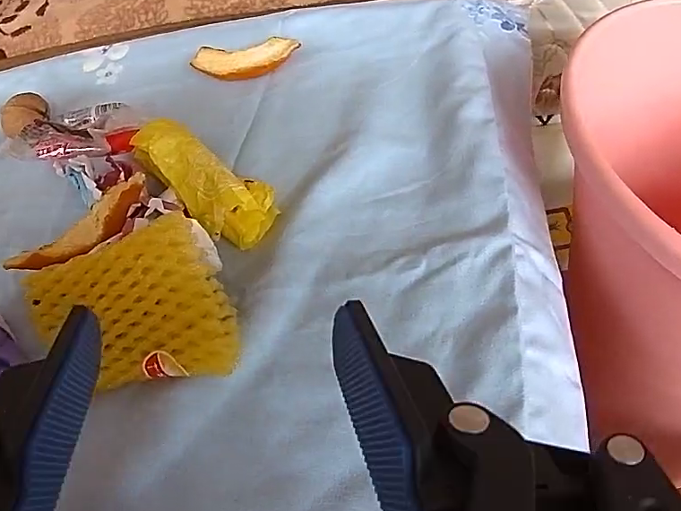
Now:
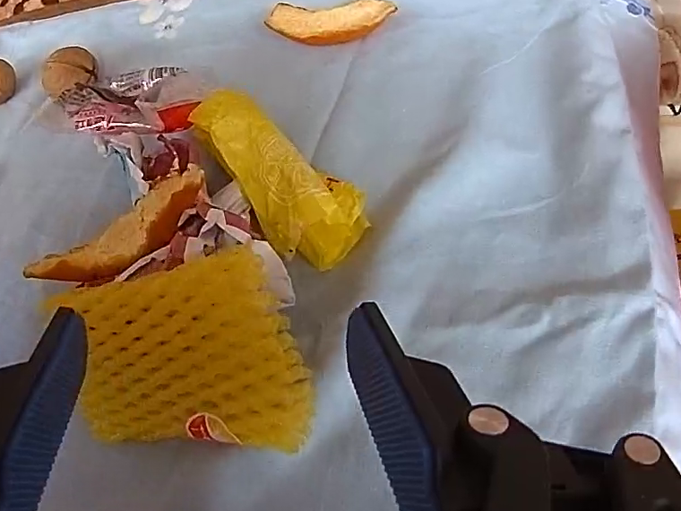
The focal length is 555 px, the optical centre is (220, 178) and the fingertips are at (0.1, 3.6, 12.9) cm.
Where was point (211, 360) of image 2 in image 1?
[158, 306]
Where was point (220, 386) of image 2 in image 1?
[166, 327]
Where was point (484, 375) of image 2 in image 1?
[377, 311]
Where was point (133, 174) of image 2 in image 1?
[88, 186]
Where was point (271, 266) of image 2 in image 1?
[202, 237]
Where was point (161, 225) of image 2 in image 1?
[114, 218]
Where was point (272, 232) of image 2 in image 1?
[201, 220]
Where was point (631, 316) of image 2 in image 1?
[492, 253]
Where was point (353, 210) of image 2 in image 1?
[265, 200]
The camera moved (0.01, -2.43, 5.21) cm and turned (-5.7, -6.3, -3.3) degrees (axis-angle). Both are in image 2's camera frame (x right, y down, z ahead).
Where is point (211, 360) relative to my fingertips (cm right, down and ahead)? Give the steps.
Same point in image 1: (158, 306)
Lens distortion: small
With the camera's turn undone = (158, 306) rotated by (5.7, 6.3, 3.3) degrees = (214, 246)
Shift in y = 246 − 360 = -114 px
Pixels from centre = 246 − 178 = 68 px
Depth = (focal length × move down − pixels from centre × move ahead) / shift = (555 × (-2.43) − 68 × 5.21) / (-114) = (-1348.65 − 354.28) / (-114) = -1702.93 / (-114) = 14.9 cm
Right of the camera ≈ -0.2 cm
Down from the camera ≈ 5.1 cm
Offset = (right, down, depth) − fingertips = (-0.2, 5.1, 14.9) − (0.1, 3.6, 12.9) = (-0.3, 1.5, 2.0) cm
If I closed now, would that point be between the fingertips? no
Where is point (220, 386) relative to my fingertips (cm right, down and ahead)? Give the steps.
Same point in image 1: (166, 327)
Lens distortion: small
With the camera's turn undone = (166, 327) rotated by (5.7, 6.3, 3.3) degrees = (221, 267)
Shift in y = 267 − 386 = -119 px
Pixels from centre = 267 − 178 = 89 px
Depth = (focal length × move down − pixels from centre × move ahead) / shift = (555 × (-2.43) − 89 × 5.21) / (-119) = (-1348.65 − 463.69) / (-119) = -1812.34 / (-119) = 15.2 cm
Right of the camera ≈ 0.0 cm
Down from the camera ≈ 6.0 cm
Offset = (right, down, depth) − fingertips = (0.0, 6.0, 15.2) − (0.1, 3.6, 12.9) = (-0.1, 2.4, 2.3) cm
If I closed now, would that point be between the fingertips? no
